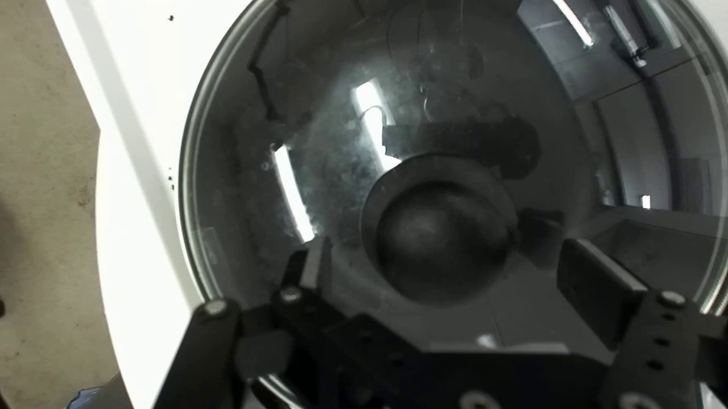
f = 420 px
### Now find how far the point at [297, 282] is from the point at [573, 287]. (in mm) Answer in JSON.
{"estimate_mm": 99}

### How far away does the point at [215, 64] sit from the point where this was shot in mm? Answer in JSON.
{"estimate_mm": 197}

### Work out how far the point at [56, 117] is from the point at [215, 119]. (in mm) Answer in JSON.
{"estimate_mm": 1174}

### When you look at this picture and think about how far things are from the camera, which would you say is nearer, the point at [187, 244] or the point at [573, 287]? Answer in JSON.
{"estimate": "point at [573, 287]"}

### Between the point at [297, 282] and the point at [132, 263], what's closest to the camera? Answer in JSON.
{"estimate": "point at [297, 282]"}

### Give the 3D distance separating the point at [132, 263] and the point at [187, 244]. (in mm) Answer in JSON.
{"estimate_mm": 167}

